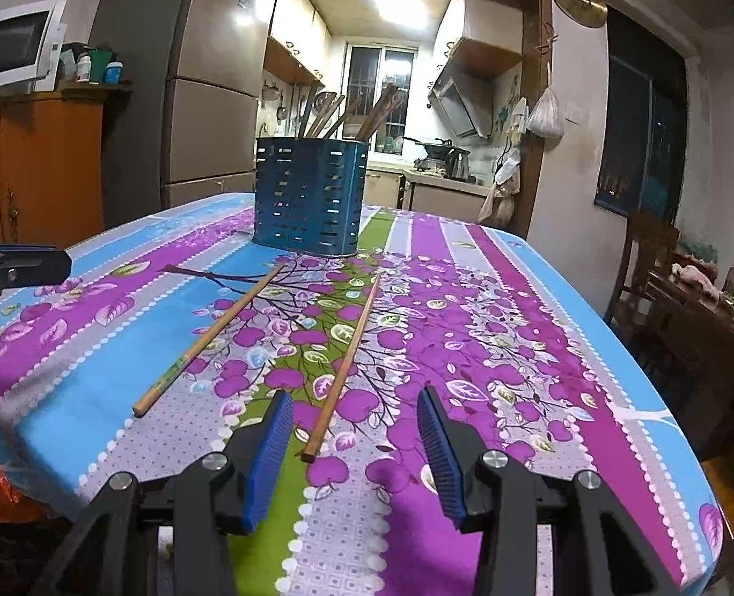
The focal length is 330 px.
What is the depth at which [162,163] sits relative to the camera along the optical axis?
2.699 feet

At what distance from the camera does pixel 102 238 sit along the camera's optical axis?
1.332 ft

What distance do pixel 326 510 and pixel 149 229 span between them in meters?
0.537

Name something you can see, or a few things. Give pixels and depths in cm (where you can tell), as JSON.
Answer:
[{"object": "orange cabinet", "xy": [32, 179]}, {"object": "microwave", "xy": [0, 56]}, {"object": "cluttered side table", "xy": [729, 308]}, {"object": "blue slotted utensil holder", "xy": [308, 201], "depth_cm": 37.3}, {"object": "tall fridge", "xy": [204, 99], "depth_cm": 86.7}, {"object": "wooden chair", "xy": [644, 265]}]

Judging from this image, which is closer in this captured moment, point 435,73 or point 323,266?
point 323,266

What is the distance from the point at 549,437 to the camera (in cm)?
16.3

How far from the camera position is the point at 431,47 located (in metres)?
2.803

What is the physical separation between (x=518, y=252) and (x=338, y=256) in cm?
37.5

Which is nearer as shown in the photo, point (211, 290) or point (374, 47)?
point (211, 290)

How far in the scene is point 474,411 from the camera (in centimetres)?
18.0

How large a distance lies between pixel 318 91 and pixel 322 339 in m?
3.723

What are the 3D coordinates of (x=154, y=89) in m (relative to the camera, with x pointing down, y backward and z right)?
(-0.681, -0.722, -0.659)

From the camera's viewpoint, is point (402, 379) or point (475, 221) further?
point (475, 221)

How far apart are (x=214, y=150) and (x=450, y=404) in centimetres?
119.7

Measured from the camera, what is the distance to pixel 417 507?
0.120 metres

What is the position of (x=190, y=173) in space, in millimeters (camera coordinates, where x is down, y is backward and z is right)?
(-426, -927, -582)

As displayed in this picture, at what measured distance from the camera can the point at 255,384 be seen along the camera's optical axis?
180 mm

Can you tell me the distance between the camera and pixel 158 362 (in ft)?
0.592
